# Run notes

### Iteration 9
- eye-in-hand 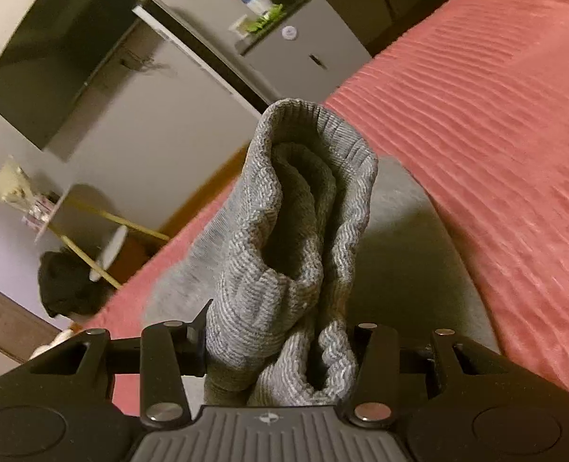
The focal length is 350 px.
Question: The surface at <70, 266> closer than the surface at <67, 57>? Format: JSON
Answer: {"answer": false}

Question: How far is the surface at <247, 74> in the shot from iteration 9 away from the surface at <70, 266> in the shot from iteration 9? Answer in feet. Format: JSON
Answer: {"answer_ft": 4.9}

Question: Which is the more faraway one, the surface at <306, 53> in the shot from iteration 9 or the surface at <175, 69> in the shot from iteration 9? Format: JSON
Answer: {"answer": "surface at <175, 69> in the shot from iteration 9"}


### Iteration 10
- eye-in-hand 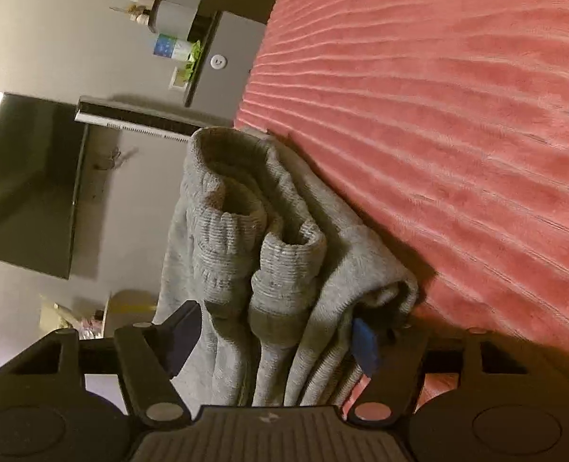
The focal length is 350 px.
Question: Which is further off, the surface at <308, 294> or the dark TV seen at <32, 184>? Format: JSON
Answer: {"answer": "dark TV seen at <32, 184>"}

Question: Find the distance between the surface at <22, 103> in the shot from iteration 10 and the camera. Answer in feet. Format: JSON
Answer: {"answer_ft": 4.2}

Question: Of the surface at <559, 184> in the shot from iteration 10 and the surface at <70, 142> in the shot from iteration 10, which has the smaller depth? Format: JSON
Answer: {"answer": "surface at <559, 184> in the shot from iteration 10"}

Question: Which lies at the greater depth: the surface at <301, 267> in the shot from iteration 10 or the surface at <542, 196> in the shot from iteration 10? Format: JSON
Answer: {"answer": "surface at <301, 267> in the shot from iteration 10"}

